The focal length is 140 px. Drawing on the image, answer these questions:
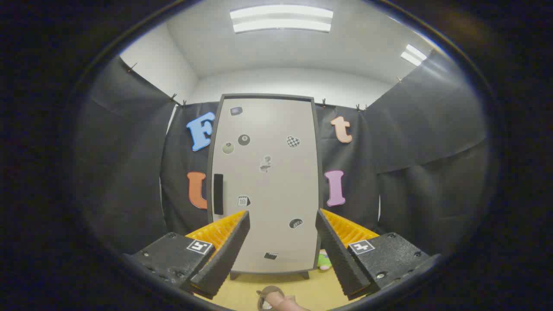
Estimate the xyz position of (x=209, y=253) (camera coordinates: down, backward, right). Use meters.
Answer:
(0.065, -0.060, -0.043)

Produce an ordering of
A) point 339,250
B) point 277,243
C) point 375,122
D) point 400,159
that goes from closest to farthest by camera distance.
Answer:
point 339,250 < point 277,243 < point 400,159 < point 375,122

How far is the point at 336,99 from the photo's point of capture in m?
1.500

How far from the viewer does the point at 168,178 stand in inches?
39.96

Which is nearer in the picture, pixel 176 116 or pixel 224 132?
pixel 224 132

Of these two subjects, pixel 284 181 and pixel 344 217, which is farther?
pixel 344 217

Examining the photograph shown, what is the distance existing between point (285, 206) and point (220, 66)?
2.472m

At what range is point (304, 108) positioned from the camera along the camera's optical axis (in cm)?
51.4

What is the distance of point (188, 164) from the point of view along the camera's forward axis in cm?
107.8

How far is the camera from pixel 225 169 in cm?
43.5

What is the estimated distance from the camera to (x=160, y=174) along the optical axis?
3.294 ft

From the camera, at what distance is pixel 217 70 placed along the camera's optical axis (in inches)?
67.23

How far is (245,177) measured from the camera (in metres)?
0.434

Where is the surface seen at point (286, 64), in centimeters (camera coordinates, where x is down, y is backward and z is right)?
(-169.6, -167.0, 9.6)

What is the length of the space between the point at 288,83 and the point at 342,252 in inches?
79.14

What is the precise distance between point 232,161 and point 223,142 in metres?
0.087

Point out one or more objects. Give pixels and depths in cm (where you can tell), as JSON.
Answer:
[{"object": "shoe", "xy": [267, 291]}, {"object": "yellowish floor", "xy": [311, 291]}, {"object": "dark vertical handle", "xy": [218, 194], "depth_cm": 38.9}, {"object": "cabinet", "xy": [265, 182], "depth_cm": 43.6}]

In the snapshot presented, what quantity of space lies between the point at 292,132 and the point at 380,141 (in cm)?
77.2
